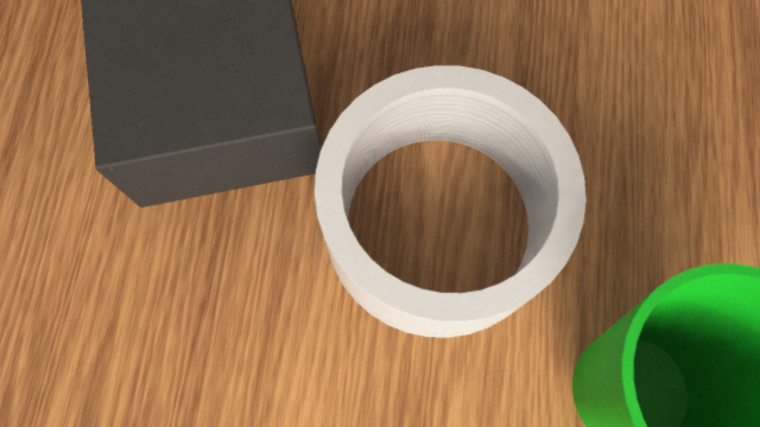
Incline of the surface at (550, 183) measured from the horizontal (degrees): 90
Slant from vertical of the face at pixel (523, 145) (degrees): 0
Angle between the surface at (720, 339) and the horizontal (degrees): 83
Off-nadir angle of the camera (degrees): 17
